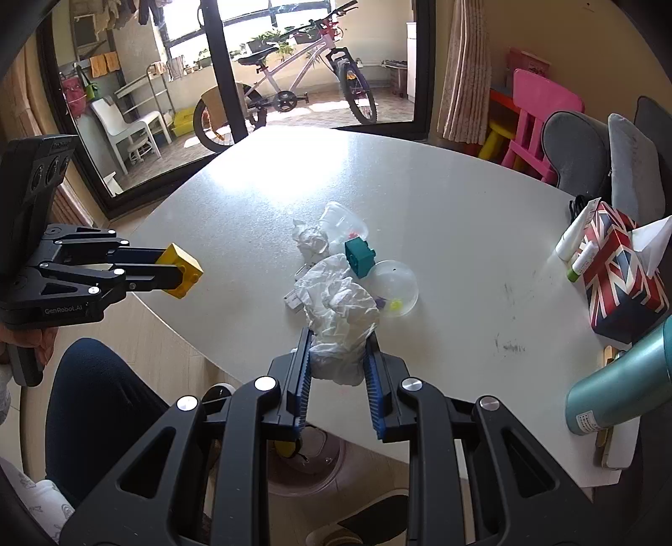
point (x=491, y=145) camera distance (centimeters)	111.1
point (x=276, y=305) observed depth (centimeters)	27.6
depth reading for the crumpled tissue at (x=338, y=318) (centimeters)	10.4
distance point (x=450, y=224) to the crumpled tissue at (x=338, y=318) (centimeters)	28.8
